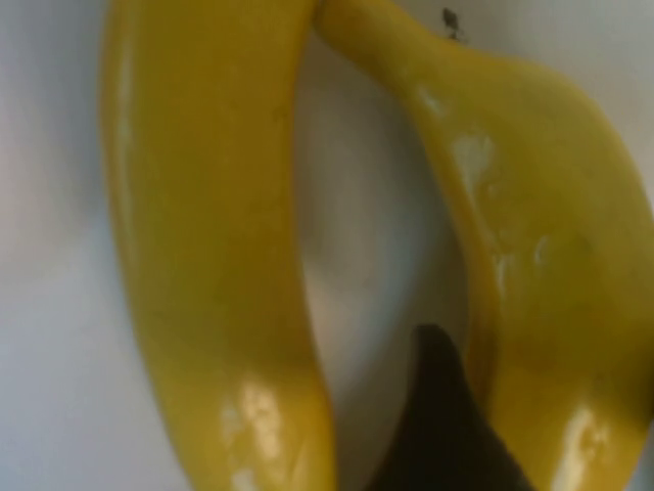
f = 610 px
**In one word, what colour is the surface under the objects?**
White

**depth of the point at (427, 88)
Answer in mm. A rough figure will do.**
109

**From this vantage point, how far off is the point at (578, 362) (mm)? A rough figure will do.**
113

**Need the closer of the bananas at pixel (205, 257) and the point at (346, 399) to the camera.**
bananas at pixel (205, 257)

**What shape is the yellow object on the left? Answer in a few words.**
Long and slightly curved

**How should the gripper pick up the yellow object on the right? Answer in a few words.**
Gently, across its middle

